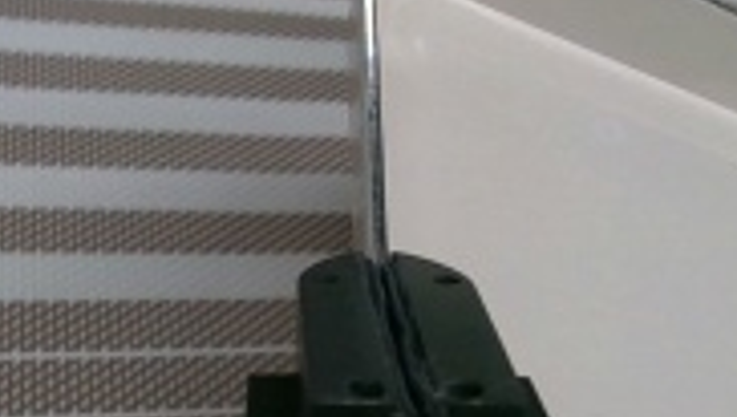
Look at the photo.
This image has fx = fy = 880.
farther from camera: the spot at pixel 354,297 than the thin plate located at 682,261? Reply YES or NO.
NO
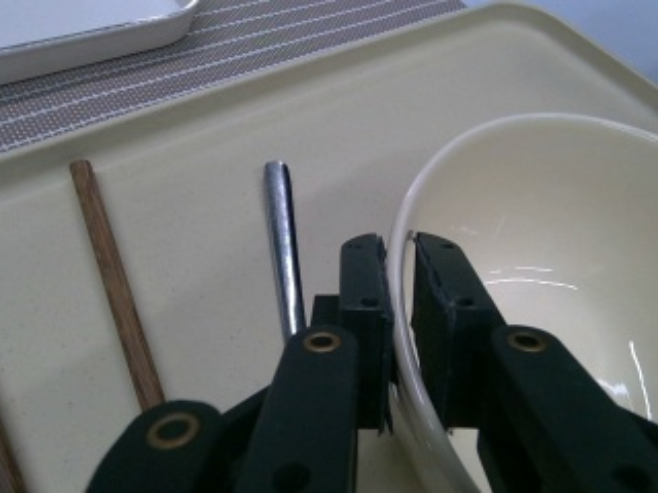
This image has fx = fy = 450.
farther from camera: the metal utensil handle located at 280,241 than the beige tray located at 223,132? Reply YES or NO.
NO
